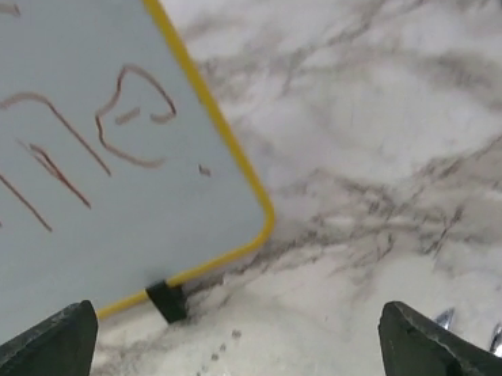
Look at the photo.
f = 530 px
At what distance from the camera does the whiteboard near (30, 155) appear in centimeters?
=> 25.4 cm
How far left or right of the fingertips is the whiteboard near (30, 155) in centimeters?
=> left: 10.2 cm
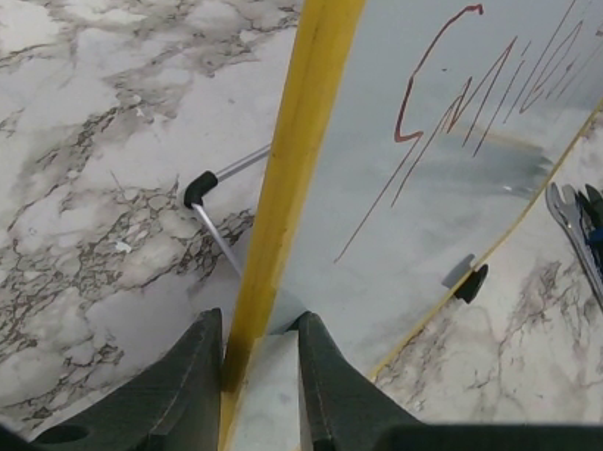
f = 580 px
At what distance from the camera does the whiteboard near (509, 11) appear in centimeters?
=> 13.1 cm
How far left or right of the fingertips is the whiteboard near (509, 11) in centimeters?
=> right: 5.8 cm
